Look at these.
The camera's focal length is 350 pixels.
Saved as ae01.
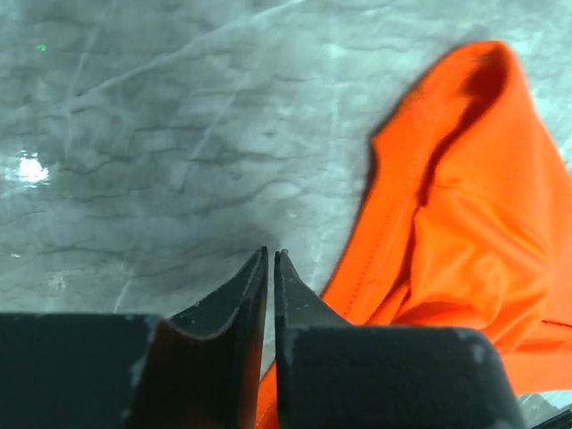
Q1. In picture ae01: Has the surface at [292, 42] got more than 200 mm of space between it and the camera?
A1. no

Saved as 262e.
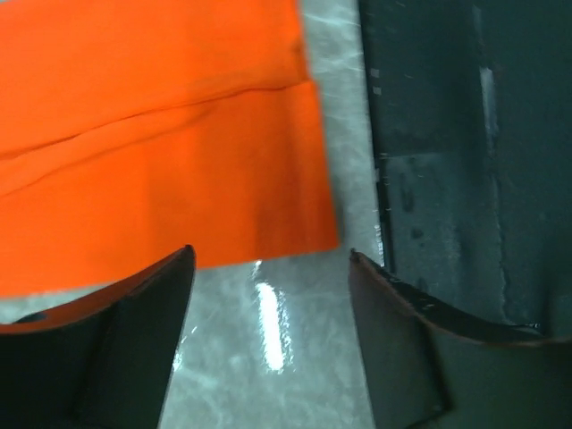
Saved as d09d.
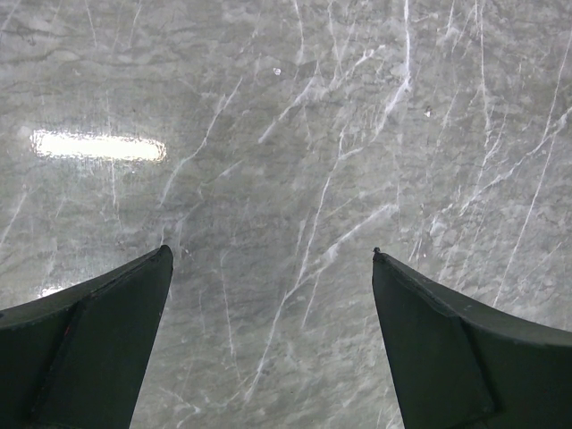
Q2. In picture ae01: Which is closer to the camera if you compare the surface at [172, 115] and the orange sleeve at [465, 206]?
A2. the surface at [172, 115]

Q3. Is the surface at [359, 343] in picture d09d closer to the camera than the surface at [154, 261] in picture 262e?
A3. no

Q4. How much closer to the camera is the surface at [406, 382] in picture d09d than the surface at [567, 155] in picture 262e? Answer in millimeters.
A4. 90 mm

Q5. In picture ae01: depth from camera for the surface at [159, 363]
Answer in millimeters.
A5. about 33 mm

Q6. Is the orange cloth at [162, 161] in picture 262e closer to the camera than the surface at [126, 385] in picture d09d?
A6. no

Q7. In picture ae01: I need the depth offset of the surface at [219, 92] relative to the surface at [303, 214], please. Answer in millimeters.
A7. about -40 mm

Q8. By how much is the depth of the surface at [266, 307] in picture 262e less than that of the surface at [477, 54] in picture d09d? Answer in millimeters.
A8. 168 mm

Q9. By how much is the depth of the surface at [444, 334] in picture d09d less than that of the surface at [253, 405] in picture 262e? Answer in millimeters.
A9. 152 mm

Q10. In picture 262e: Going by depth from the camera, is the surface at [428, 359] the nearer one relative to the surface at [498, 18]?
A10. yes

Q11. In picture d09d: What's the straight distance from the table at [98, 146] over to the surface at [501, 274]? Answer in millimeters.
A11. about 481 mm

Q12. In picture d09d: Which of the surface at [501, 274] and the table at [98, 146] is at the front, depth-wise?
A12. the table at [98, 146]

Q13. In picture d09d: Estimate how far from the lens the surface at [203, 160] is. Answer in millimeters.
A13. about 300 mm

